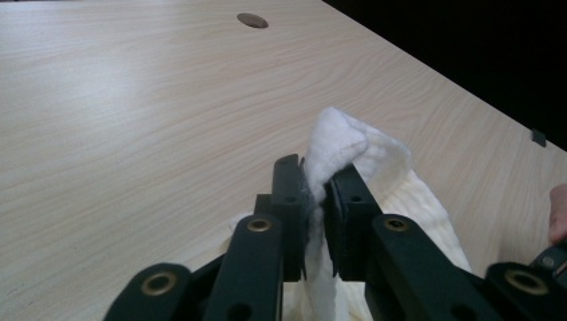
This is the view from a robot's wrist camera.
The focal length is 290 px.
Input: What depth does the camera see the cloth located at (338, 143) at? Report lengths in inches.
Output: 4 inches
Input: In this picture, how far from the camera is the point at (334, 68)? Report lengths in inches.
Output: 16 inches
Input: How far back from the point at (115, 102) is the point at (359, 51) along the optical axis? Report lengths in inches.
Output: 9 inches
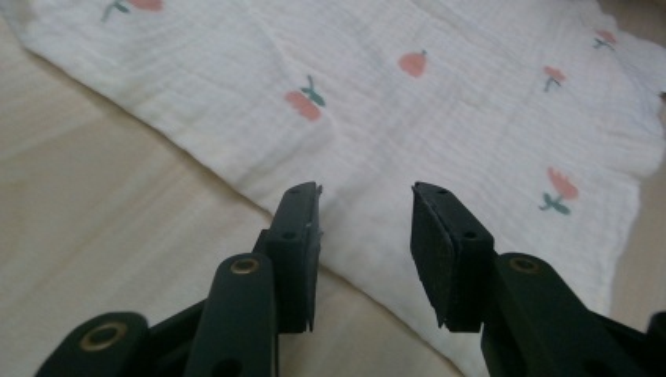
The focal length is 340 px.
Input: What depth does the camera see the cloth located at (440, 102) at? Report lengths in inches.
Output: 7 inches
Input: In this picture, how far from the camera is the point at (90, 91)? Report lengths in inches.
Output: 6 inches
